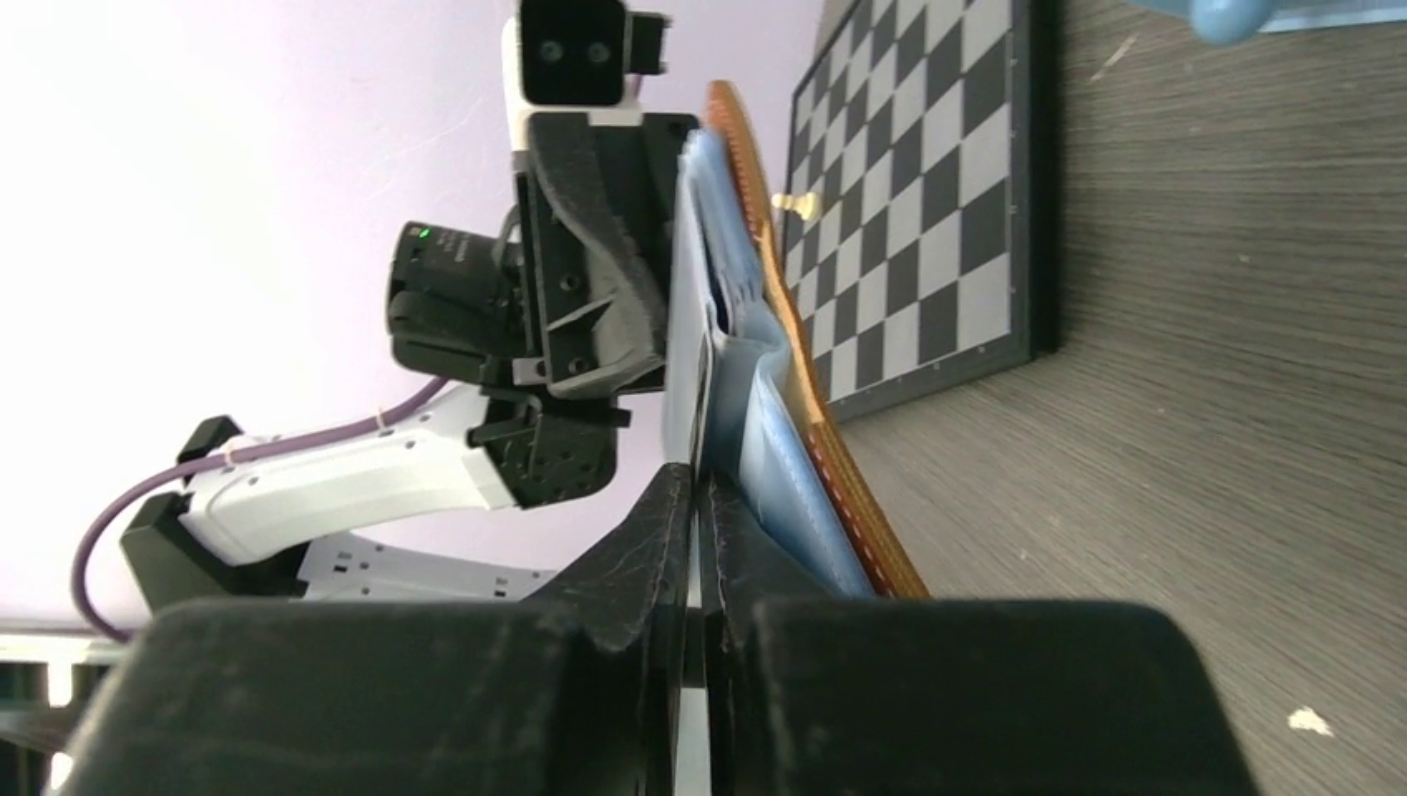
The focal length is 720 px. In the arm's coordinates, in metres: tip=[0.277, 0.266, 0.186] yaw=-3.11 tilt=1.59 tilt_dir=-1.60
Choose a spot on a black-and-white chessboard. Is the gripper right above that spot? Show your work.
Black-and-white chessboard: at (925, 108)
Where the gripper would land: (1321, 591)
Error right in the image: about -0.019 m
Error up in the image: about 0.292 m
Image right, in the arm's axes = (cos(yaw), sin(yaw)) = (cos(-3.11), sin(-3.11)) = (-1.000, -0.032)
Image up, in the arm's axes = (-sin(yaw), cos(yaw)) = (0.032, -1.000)
Move = error right * image right + error up * image up = -0.019 * (-1.000, -0.032) + 0.292 * (0.032, -1.000) = (0.028, -0.291) m
Target = tip + move = (0.277, 0.266) + (0.028, -0.291) = (0.305, -0.025) m
Length of the move = sqrt(0.028^2 + (-0.291)^2) = 0.292 m
Lined up (within 0.02 m)? 0.292 >= 0.02, so no
